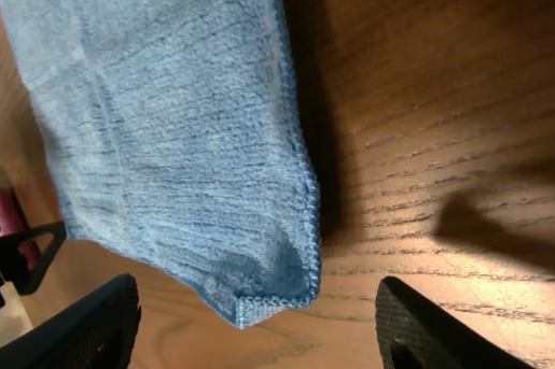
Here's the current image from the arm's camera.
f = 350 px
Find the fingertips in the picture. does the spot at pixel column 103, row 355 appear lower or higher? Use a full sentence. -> The spot at pixel column 103, row 355 is lower in the picture.
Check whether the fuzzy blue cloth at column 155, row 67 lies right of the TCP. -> No
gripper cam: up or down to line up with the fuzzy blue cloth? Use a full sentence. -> Per the wrist feed, pointing the jaws at the fuzzy blue cloth needs a move up.
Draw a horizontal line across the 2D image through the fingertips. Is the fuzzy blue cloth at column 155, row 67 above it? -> Yes.
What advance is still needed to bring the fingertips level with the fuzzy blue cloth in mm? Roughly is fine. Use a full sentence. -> The along-axis distance from the fingertips to the fuzzy blue cloth works out to 93 millimetres.
